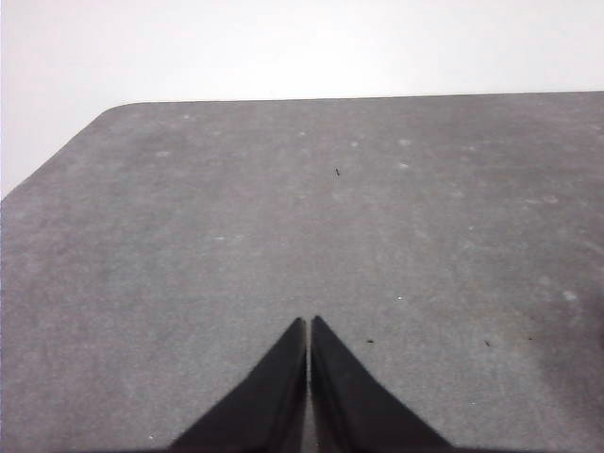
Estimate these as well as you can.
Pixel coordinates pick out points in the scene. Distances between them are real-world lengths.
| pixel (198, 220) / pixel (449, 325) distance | 242 mm |
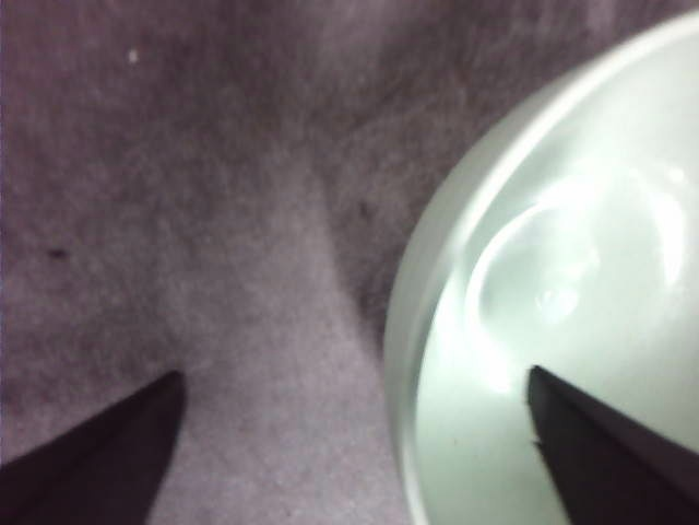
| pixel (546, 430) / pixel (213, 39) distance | 115 mm |
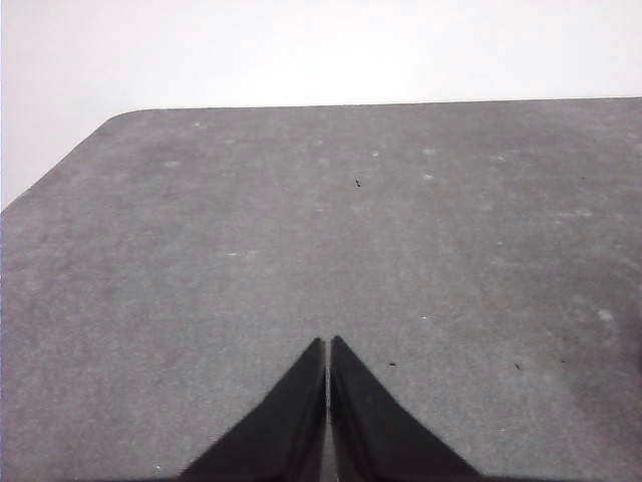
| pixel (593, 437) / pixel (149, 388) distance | 239 mm |
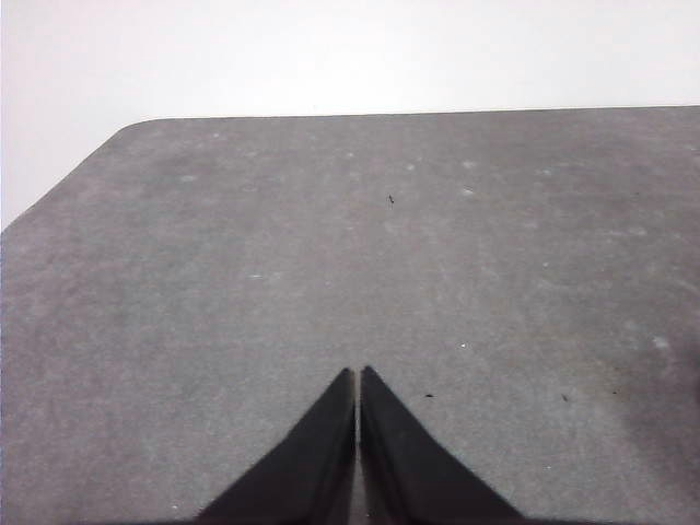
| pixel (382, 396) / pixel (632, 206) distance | 440 mm |
